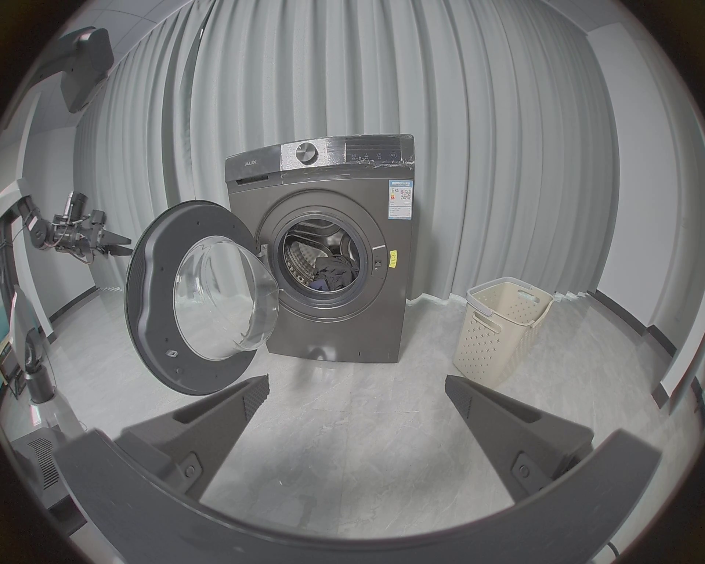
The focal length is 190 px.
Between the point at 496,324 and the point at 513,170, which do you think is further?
the point at 513,170

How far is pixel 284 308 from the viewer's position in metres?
0.696

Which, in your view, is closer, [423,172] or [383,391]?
[383,391]

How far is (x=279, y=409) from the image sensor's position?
1.915 ft

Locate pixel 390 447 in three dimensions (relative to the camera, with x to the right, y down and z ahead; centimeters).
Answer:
(11.5, 50.9, 46.3)

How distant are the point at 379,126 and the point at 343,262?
29.59 inches

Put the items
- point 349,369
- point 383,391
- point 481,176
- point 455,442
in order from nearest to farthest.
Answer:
point 455,442, point 383,391, point 349,369, point 481,176

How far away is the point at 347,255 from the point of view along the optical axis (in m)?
0.838

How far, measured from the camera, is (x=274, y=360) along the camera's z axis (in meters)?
0.803

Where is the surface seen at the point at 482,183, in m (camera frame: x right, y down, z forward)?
(0.759, -0.572, 0.909)

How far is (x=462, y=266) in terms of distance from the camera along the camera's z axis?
1152mm

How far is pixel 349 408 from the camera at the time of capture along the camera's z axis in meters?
0.598

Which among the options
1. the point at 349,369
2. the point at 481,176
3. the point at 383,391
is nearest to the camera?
the point at 383,391

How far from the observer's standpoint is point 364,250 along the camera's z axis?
0.575m

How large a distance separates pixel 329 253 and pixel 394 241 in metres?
0.399

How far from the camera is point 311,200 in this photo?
20.77 inches

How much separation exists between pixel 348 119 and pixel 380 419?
1.329 metres

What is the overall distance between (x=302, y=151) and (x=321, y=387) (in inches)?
31.58

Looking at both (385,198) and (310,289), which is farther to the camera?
(310,289)

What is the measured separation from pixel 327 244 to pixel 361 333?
42.4cm

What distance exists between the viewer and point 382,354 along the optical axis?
0.744 meters

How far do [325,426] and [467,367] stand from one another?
1.895ft

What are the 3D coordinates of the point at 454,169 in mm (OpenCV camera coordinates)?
(571, -628, 905)
